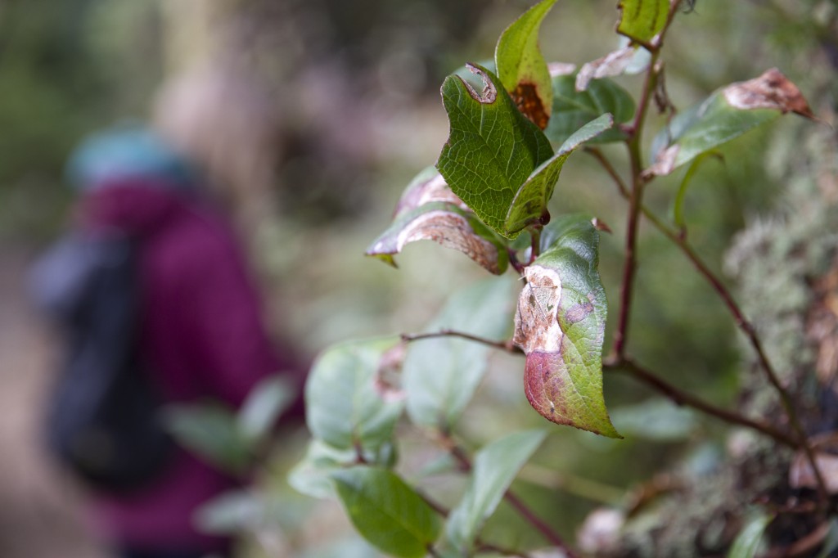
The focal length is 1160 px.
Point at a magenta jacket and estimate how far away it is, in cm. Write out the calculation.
Position in the image: (183, 342)
Endpoints: (181, 188), (181, 546)
Apparent size = 546 - 188 = 358 px
Physical size ≈ 64.8 cm
Depth = focal length · physical size / apparent size = 1160 · 64.8 / 358 = 210.0 cm
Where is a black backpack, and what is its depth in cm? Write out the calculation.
Position in the image: (101, 366)
Endpoints: (78, 236), (118, 492)
Apparent size = √((118 - 78)² + (492 - 236)²) = 259 px
Physical size ≈ 45.5 cm
Depth = focal length · physical size / apparent size = 1160 · 45.5 / 259 = 203.8 cm
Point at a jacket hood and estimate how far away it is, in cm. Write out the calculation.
Position in the image: (132, 205)
Endpoints: (79, 214), (194, 195)
Apparent size = √((194 - 79)² + (214 - 195)²) = 117 px
Physical size ≈ 21.0 cm
Depth = focal length · physical size / apparent size = 1160 · 21.0 / 117 = 208.2 cm
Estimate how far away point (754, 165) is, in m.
1.267
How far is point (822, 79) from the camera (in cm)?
113.9
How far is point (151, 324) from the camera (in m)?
2.071
